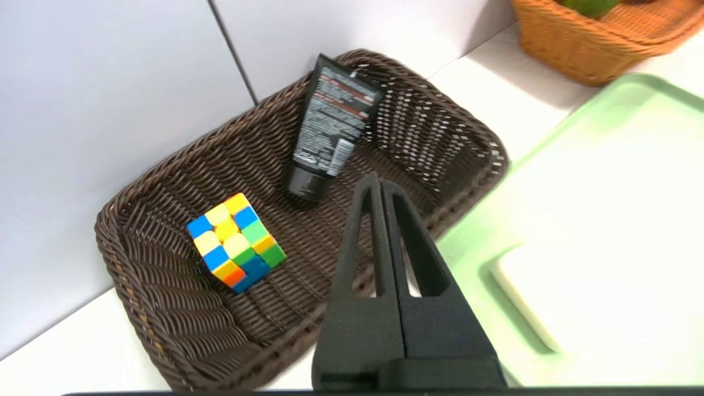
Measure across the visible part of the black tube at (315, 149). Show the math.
Actual size ≈ 13.0 cm
Edge pixels: (295, 195), (352, 71)
Size in pixels = sqrt((352 - 295)^2 + (195 - 71)^2) = 136 px
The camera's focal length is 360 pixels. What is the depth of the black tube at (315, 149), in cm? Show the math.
Distance from the camera = focal length * actual size / size in pixels = 360 * 13.0 / 136 = 34.4 cm
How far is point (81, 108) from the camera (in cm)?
23.9
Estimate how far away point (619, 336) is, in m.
0.29
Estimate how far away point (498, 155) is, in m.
0.28
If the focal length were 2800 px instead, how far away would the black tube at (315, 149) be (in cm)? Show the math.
Distance from the camera = focal length * actual size / size in pixels = 2800 * 13.0 / 136 = 267.6 cm
